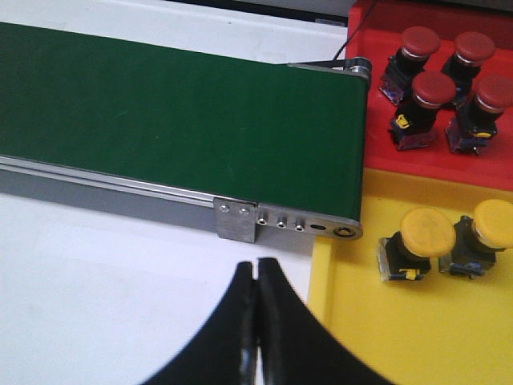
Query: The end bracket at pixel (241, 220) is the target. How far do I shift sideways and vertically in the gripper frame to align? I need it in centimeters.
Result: left 1.4, down 6.9
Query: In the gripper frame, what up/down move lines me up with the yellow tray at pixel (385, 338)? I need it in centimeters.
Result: down 15.2
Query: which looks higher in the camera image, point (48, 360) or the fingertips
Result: the fingertips
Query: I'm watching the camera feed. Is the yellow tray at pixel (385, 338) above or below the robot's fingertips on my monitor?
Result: below
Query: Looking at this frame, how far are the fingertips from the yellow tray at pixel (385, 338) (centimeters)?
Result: 23.7
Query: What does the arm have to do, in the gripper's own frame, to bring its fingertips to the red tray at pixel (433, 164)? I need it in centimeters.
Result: right 17.5, down 5.2, forward 28.3
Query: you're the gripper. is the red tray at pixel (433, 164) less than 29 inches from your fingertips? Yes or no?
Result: yes
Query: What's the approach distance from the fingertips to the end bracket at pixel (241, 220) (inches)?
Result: 7.4
